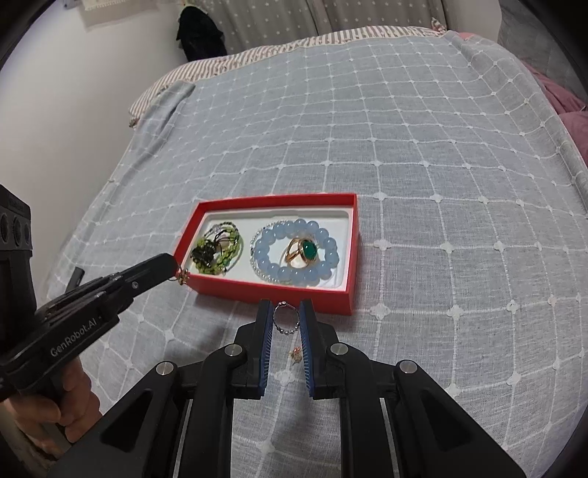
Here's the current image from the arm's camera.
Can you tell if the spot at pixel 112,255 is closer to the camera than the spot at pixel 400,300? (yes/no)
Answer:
No
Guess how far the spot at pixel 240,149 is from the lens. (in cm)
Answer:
42.4 centimetres
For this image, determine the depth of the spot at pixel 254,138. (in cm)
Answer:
43.8 centimetres
